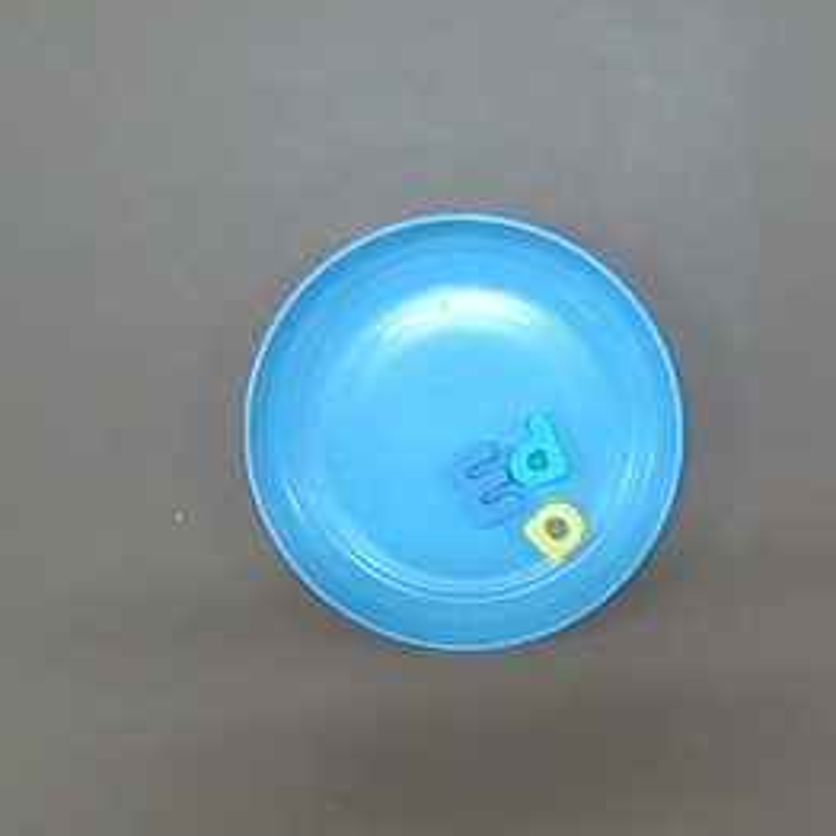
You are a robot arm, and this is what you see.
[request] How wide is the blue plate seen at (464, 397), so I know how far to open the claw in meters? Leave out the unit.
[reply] 0.195
